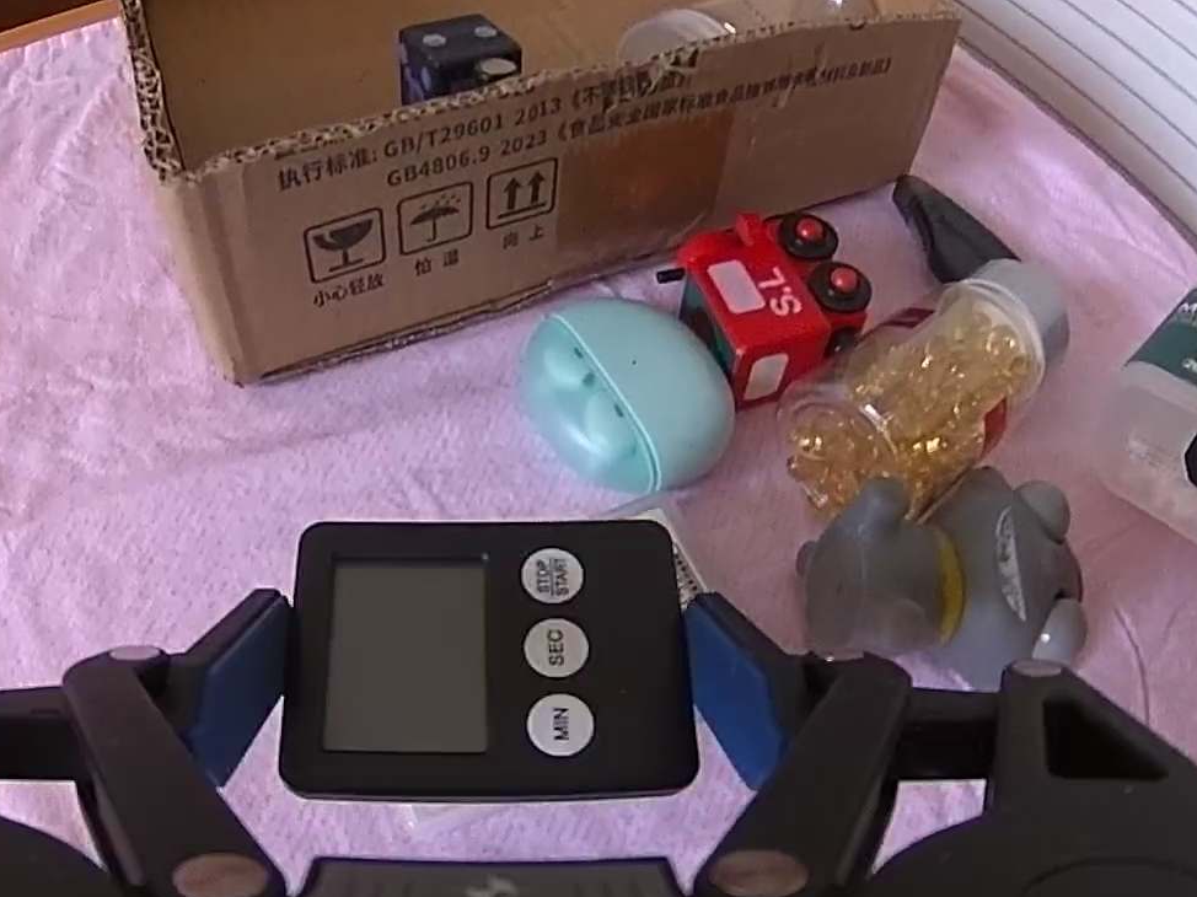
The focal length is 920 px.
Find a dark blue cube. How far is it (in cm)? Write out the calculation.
Position in the image: (459, 59)
Edge pixels: (399, 67), (517, 44)
Size in pixels = sqrt((517 - 399)**2 + (67 - 44)**2) = 120 px
Physical size ~ 3.4 cm
Distance from the camera = focal length * physical size / size in pixels = 920 * 3.4 / 120 = 26.1 cm
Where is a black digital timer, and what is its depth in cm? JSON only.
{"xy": [489, 655], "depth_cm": 13.7}
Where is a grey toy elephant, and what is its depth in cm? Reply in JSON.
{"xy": [950, 575], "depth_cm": 17.8}
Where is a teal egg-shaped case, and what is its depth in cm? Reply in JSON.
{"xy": [624, 397], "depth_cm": 22.2}
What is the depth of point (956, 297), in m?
0.223
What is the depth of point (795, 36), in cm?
22.9
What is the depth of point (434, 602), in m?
0.143
